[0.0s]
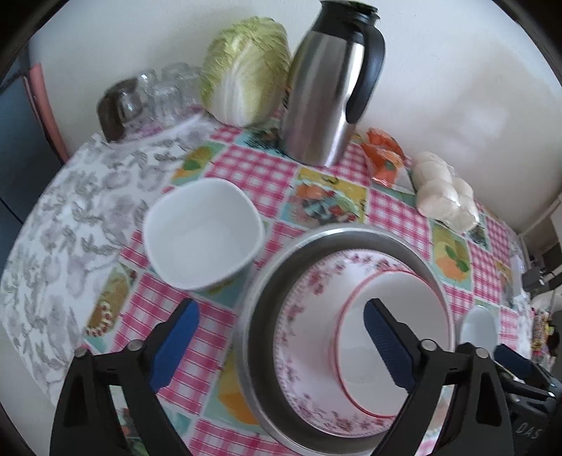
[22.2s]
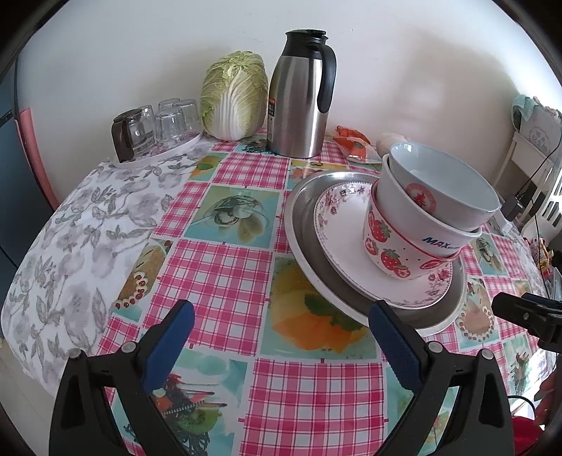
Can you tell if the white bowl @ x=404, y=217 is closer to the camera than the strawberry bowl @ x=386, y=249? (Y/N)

Y

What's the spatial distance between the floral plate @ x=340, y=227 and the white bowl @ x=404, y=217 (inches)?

4.1 in

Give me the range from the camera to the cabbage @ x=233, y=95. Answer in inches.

13.5 in

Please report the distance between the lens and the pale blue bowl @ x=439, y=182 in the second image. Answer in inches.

6.9 in

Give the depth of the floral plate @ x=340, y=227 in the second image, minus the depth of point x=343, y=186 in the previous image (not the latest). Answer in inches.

-3.0 in

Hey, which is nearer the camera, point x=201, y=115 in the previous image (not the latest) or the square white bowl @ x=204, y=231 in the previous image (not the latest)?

the square white bowl @ x=204, y=231 in the previous image (not the latest)

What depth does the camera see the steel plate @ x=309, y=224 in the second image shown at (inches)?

8.1 in

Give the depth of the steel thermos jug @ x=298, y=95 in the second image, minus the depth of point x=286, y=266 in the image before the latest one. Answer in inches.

6.0 in

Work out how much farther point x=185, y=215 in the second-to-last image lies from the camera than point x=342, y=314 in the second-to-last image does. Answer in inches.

3.8 in

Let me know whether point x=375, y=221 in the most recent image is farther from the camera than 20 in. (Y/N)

N

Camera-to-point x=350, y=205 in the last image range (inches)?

10.4 in

